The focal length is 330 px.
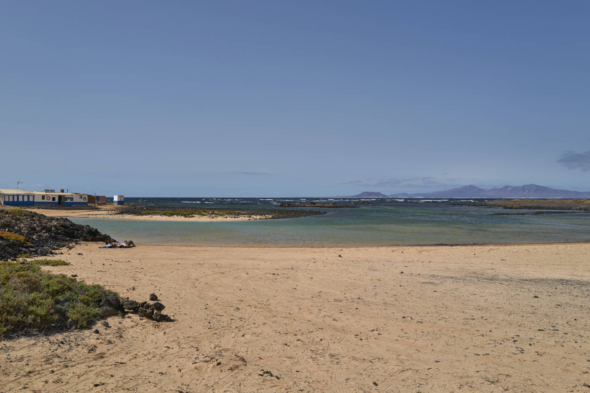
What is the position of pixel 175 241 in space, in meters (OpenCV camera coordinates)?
(-9.27, 3.51, 25.68)

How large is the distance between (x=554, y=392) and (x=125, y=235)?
99.7 ft

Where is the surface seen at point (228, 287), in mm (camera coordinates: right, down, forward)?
(-2270, 3088, 11276)

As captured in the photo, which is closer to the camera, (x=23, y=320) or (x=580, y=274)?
(x=23, y=320)

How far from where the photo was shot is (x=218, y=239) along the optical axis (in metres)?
27.9

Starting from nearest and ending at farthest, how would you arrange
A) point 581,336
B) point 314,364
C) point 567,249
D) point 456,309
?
point 314,364 → point 581,336 → point 456,309 → point 567,249

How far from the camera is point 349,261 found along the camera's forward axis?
1679 cm

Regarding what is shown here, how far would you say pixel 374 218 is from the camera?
189 ft

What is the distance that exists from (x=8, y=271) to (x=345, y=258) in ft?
45.1

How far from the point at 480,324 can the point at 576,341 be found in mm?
1779

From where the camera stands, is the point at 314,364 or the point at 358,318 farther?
the point at 358,318

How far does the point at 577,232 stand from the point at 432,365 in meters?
40.1

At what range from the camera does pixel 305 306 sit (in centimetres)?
938

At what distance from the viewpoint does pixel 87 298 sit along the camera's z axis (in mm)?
7831

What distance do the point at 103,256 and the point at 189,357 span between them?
12.8 metres

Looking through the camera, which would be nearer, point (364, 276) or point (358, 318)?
point (358, 318)

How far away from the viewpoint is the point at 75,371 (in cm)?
527

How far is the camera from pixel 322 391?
17.1 feet

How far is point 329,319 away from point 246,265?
7.56 meters

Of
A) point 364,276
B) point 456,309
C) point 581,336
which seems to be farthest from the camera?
point 364,276

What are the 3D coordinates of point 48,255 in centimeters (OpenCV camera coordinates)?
(-1135, 273, 1520)

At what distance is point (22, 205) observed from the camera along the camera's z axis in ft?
222

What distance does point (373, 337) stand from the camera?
7328mm
